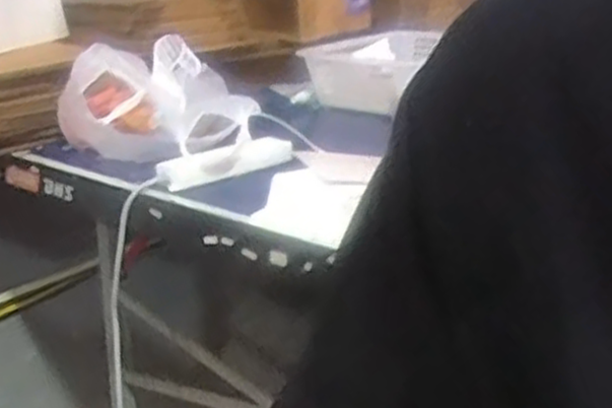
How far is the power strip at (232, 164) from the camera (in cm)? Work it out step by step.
Edge pixels: (159, 179), (293, 146)
Physical span ~ 18.2 cm
Span in pixels = sqrt((293 - 159)**2 + (179 - 146)**2) = 138 px
Focal length ~ 800 px
Distance from the camera = focal length * physical span / span in pixels = 800 * 18.2 / 138 = 105.5 cm
